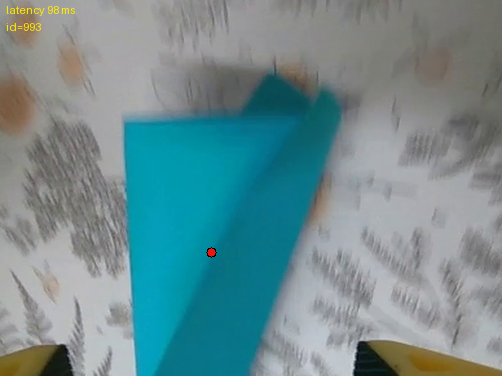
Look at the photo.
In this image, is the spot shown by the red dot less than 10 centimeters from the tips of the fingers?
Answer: yes
